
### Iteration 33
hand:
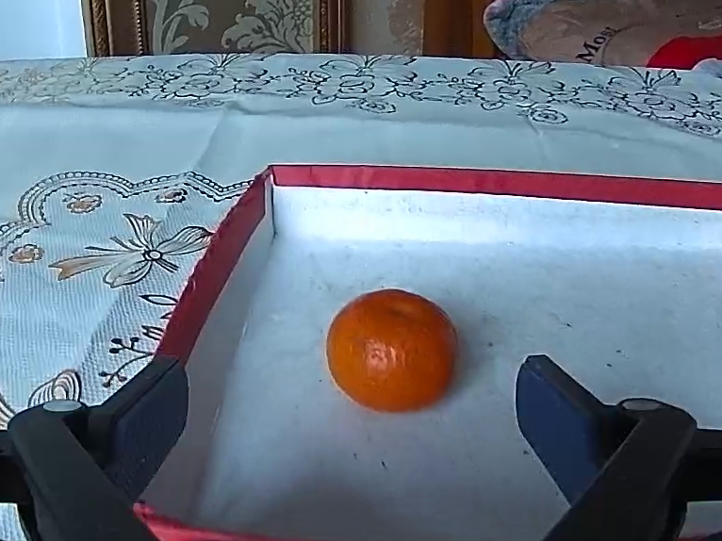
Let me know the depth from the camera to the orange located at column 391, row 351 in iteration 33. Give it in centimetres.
21.5

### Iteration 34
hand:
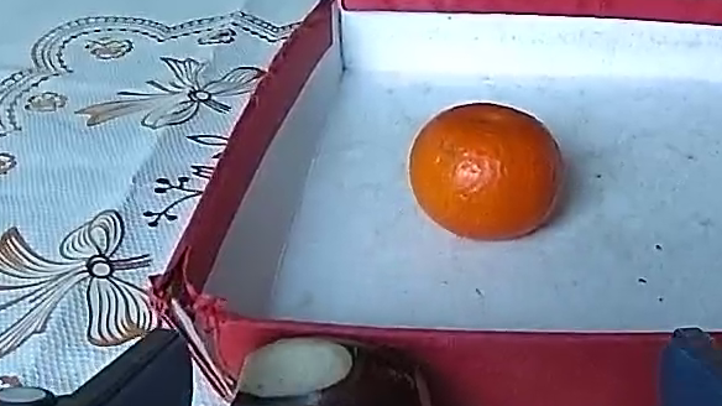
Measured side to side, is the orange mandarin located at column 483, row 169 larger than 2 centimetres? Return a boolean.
True
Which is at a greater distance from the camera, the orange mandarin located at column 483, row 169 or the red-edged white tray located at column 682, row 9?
red-edged white tray
